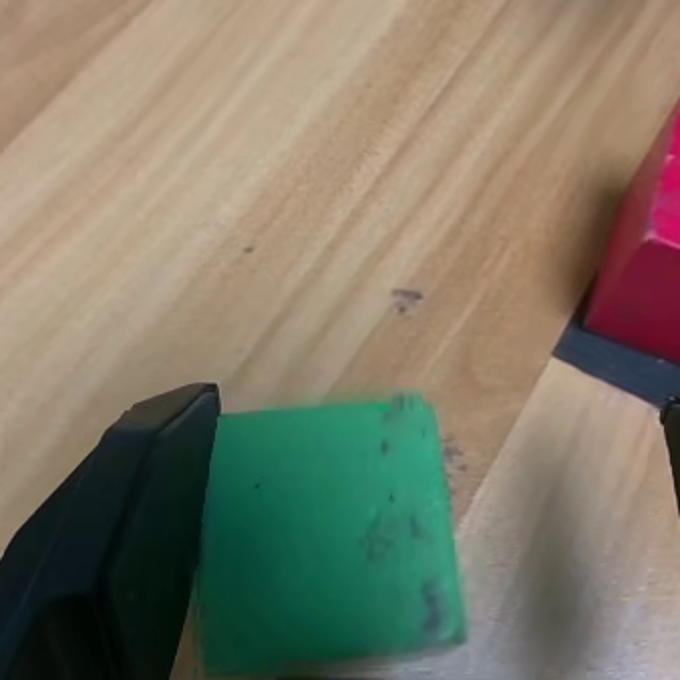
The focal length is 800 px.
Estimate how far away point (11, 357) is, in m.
0.17
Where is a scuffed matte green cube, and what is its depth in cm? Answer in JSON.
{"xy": [330, 558], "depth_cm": 12.1}
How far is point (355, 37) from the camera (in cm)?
21.5
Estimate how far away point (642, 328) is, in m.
0.17
